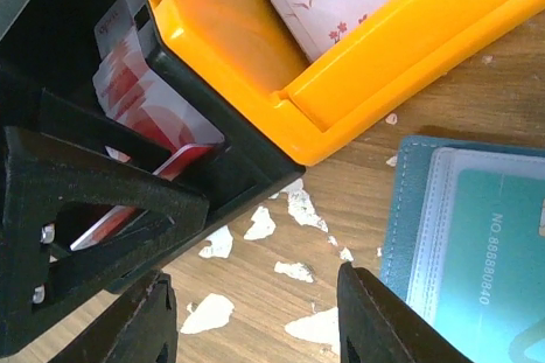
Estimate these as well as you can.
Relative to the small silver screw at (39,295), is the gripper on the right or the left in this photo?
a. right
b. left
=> a
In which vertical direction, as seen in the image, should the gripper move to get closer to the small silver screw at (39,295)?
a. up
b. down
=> b
